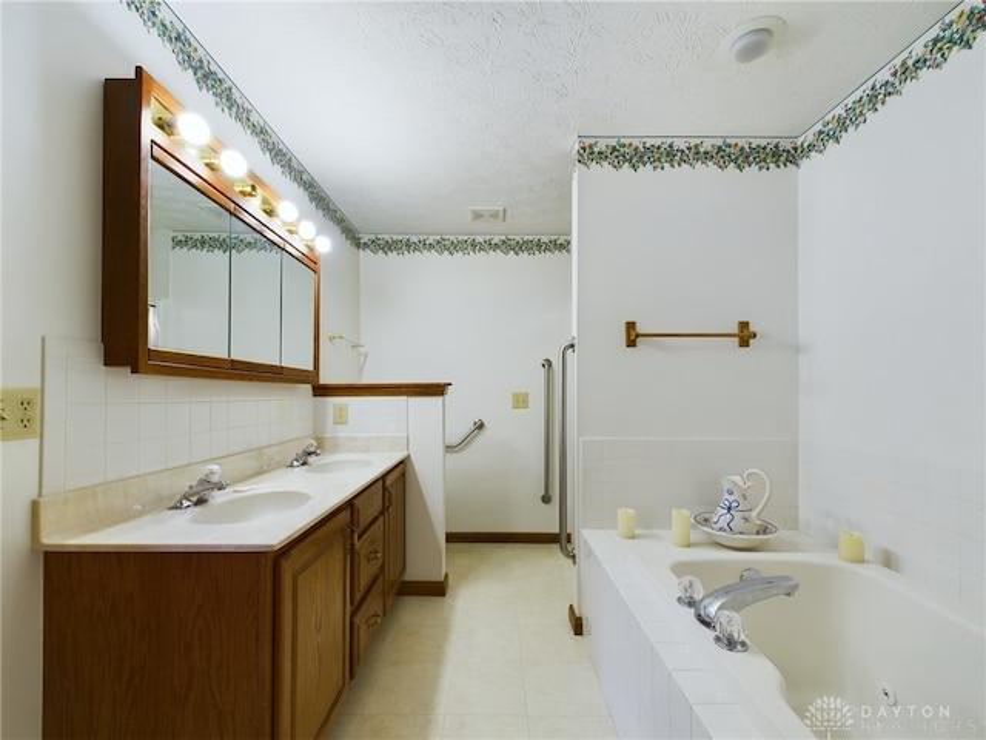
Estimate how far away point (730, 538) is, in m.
1.697
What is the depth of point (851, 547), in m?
1.564
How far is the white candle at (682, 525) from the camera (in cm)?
175.5
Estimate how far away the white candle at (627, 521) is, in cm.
183.6
